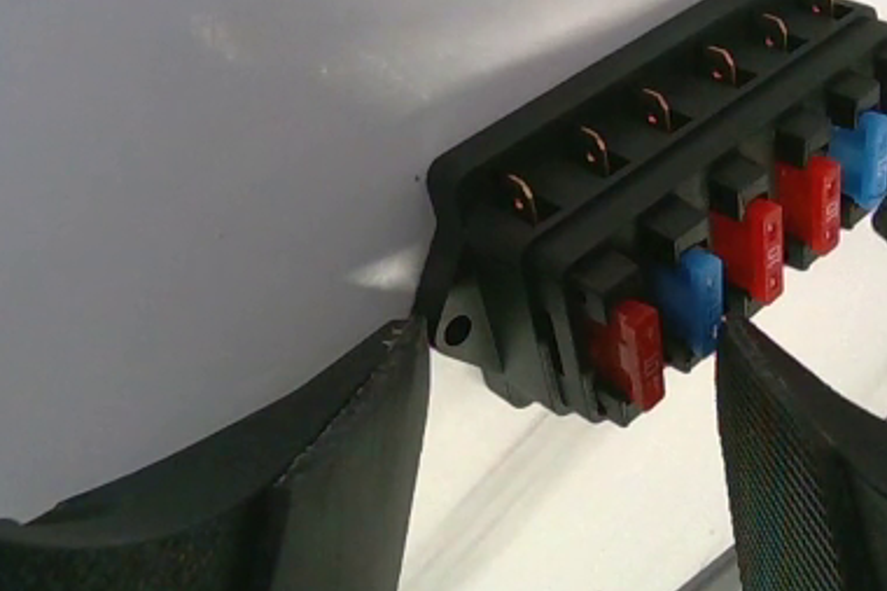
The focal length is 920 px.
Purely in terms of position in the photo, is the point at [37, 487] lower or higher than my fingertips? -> lower
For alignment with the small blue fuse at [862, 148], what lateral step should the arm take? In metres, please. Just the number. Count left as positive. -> -0.06
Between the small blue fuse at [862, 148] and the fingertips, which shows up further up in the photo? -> the small blue fuse at [862, 148]
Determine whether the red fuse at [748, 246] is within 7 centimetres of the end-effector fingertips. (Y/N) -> Y
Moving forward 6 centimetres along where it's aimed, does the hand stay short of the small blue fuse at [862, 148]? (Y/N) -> N
